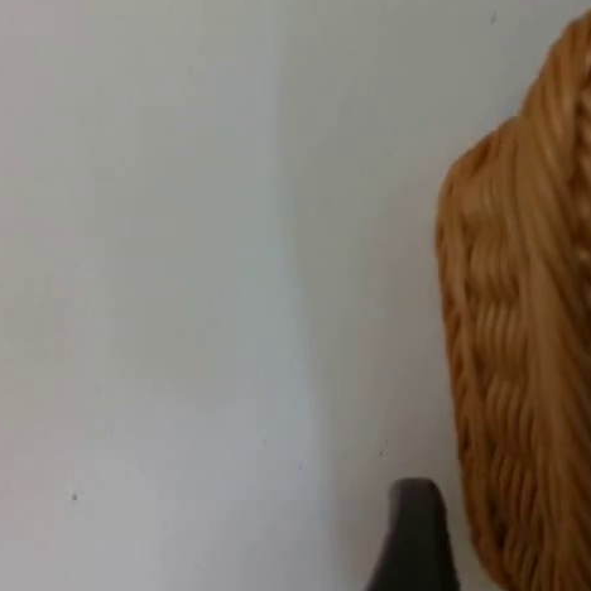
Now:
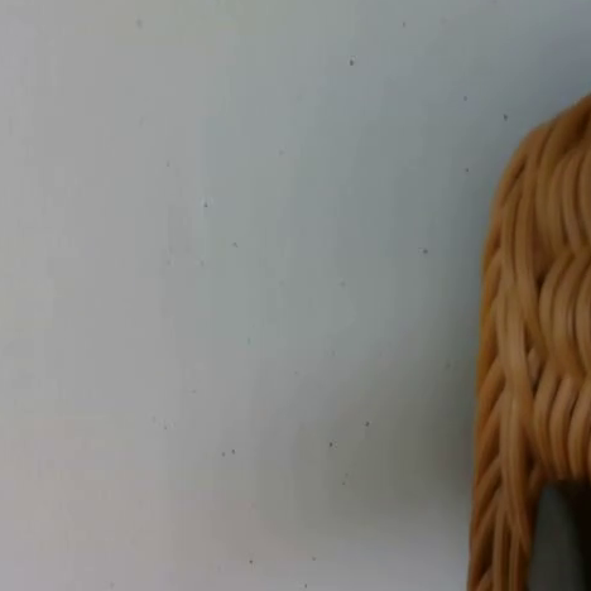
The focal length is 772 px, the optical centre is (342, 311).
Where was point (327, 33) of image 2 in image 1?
out of view
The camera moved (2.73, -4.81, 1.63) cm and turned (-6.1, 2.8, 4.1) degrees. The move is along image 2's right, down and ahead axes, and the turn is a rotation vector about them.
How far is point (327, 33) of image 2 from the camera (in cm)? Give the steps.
Same point in image 1: out of view, so can't triangulate
Depth ≈ 20.0 cm
